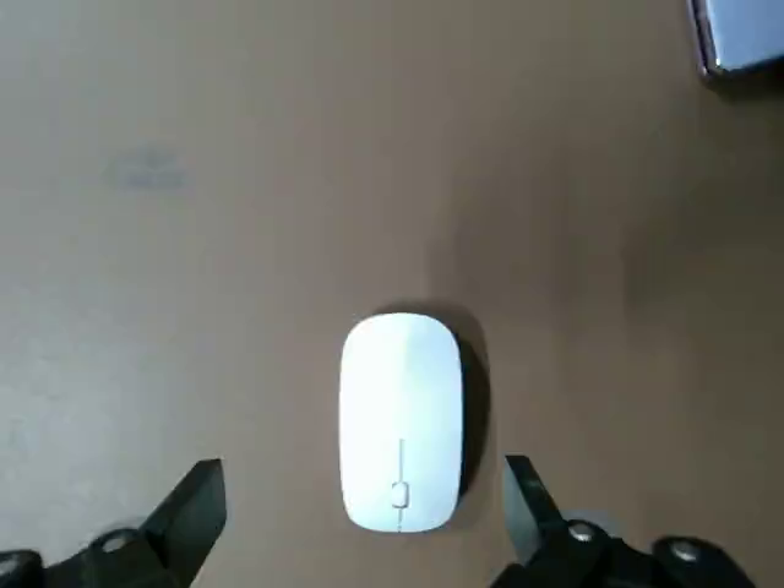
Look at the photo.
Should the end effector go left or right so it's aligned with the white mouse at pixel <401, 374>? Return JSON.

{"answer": "right"}

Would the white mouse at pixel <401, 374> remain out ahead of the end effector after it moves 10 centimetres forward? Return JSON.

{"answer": false}

